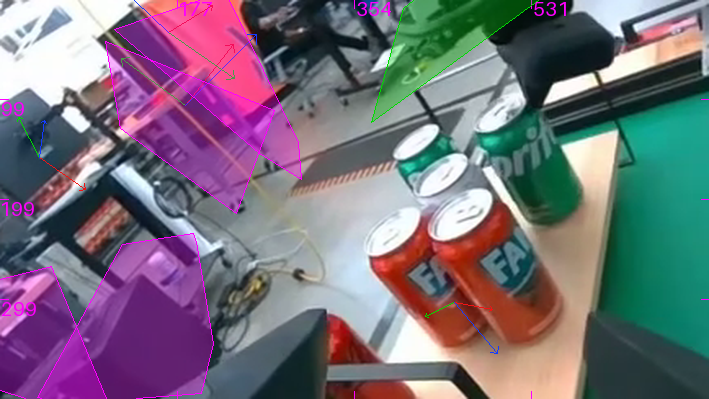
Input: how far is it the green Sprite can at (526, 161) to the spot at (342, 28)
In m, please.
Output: 4.73 m
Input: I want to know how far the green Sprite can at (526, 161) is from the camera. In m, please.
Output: 0.47 m
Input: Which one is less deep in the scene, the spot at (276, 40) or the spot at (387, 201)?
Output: the spot at (387, 201)
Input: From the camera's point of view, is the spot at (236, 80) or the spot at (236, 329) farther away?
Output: the spot at (236, 80)
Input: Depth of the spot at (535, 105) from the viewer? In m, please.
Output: 0.43 m
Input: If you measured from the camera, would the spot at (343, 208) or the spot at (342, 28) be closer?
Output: the spot at (343, 208)
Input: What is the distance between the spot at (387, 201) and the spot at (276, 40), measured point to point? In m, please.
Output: 2.61 m
